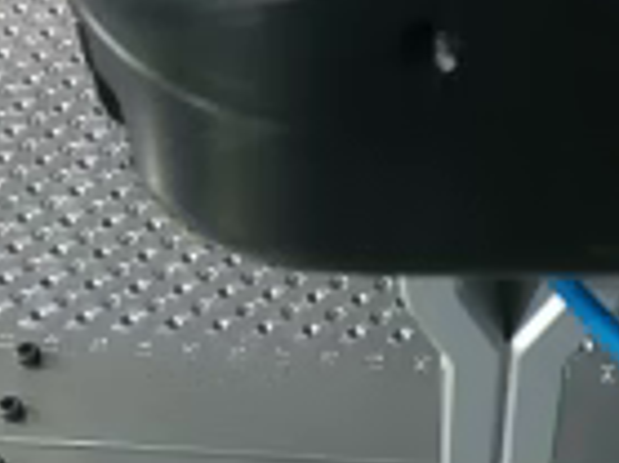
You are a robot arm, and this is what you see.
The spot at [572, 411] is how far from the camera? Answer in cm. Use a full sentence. Along the camera's viewing axis, the spot at [572, 411] is 55.1 cm out.
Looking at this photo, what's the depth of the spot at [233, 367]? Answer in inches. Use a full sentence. The distance between the lens and the spot at [233, 367] is 22.6 in.
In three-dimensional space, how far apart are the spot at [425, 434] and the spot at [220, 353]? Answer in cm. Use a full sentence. The vector from the spot at [425, 434] to the spot at [220, 353] has a length of 9.7 cm.
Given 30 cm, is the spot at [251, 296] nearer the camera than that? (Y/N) N.
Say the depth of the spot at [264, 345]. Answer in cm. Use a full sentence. From the lens, the spot at [264, 345] is about 58.4 cm away.
